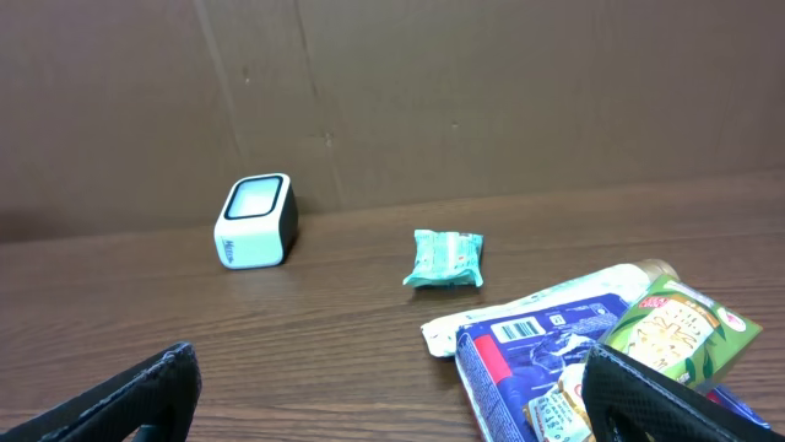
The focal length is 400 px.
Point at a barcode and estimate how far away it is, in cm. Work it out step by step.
Location: (519, 329)
Opposite edges: (495, 334), (539, 325)
Span in pixels = sqrt((539 - 495)**2 + (334 - 325)**2) = 45 px
True span ~ 3.1 cm
Distance = focal length * true span / span in pixels = 400 * 3.1 / 45 = 27.6 cm
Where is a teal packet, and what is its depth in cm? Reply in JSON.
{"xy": [448, 249], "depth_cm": 45.0}
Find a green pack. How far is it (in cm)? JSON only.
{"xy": [680, 333], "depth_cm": 19.7}
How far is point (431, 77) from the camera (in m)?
0.557
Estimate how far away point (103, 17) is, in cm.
57.4
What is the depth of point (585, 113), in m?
0.552
